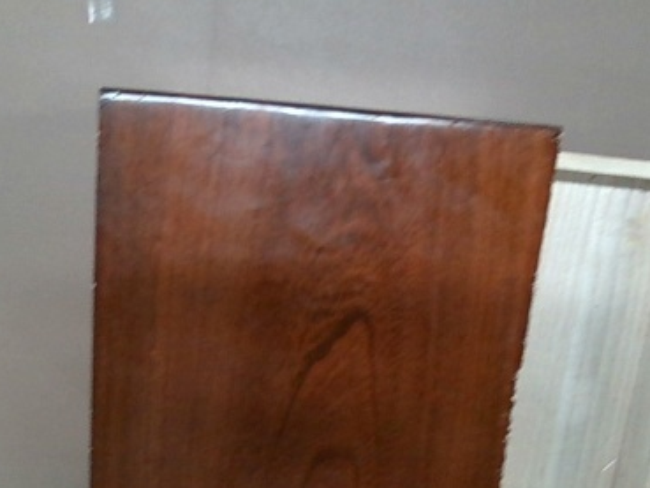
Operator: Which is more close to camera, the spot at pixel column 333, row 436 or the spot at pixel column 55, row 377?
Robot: spot at pixel column 333, row 436
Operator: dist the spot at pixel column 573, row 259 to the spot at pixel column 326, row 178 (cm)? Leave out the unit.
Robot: 21.1
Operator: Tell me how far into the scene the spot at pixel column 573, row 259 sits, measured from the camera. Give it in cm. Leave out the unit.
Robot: 49.7
